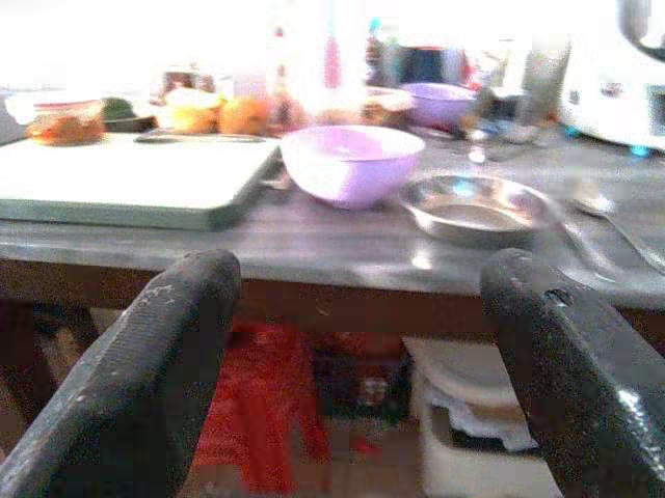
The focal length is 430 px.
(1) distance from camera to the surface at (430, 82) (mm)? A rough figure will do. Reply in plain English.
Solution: Seen from the camera, the surface at (430, 82) lies at a depth of 850 millimetres.
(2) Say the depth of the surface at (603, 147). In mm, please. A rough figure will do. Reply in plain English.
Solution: The z-distance from the camera to the surface at (603, 147) is 640 millimetres.
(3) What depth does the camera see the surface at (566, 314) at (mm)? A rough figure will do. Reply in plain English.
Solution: The depth of the surface at (566, 314) is 69 millimetres.
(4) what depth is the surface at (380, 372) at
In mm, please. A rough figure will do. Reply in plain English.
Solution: The surface at (380, 372) appears at a camera distance of 984 millimetres.
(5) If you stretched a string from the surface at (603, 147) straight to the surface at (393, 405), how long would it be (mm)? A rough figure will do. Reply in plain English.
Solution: A string stretched from the surface at (603, 147) to the surface at (393, 405) would measure 708 millimetres.
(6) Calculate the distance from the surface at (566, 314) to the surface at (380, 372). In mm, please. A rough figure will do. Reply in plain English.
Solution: Taking depth into account, the surface at (566, 314) and the surface at (380, 372) are 958 millimetres apart.
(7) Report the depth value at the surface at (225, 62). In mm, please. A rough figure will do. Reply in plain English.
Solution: The surface at (225, 62) lies at roughly 819 millimetres from the camera.
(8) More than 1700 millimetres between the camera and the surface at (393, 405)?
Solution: No
